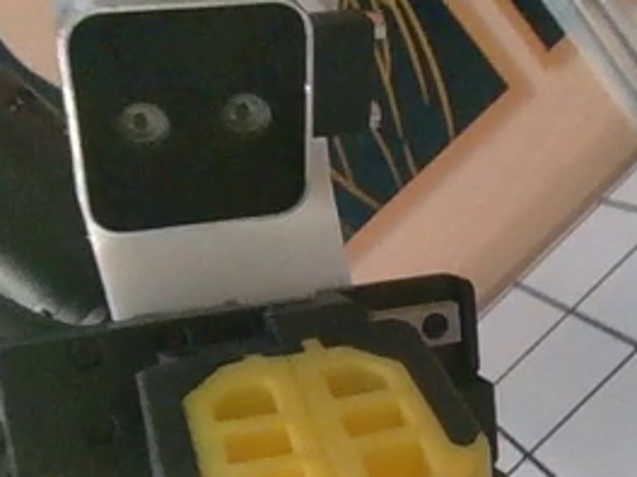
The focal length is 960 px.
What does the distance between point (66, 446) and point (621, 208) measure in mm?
653

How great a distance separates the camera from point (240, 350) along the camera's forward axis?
17.4cm

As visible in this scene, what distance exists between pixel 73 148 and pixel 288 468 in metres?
0.068

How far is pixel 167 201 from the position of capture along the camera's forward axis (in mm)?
178

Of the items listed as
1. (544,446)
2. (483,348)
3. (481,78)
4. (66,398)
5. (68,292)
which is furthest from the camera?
(481,78)

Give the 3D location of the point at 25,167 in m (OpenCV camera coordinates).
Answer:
(-0.074, -0.017, 0.251)

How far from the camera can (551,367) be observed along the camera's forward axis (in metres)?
0.654

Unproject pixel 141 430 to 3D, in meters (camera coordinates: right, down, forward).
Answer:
(-0.034, 0.038, 0.185)

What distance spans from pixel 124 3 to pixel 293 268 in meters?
0.061

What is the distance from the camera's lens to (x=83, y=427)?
181 mm

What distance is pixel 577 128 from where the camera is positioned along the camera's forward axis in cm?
85.0

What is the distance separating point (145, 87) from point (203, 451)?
63 millimetres

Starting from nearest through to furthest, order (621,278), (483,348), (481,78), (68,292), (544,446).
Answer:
(68,292) → (544,446) → (621,278) → (483,348) → (481,78)

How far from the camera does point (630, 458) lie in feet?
1.706

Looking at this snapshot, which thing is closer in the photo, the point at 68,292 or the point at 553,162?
the point at 68,292

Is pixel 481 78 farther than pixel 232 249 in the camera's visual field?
Yes

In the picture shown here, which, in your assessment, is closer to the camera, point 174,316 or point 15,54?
point 174,316

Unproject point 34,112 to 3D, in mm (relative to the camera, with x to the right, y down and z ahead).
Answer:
(-75, -33, 264)

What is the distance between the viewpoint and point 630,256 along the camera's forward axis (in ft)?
2.274

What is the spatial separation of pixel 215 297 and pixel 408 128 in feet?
2.113

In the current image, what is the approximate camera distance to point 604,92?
851 millimetres

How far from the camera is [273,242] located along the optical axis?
0.191m

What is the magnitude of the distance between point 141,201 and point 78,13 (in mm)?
34
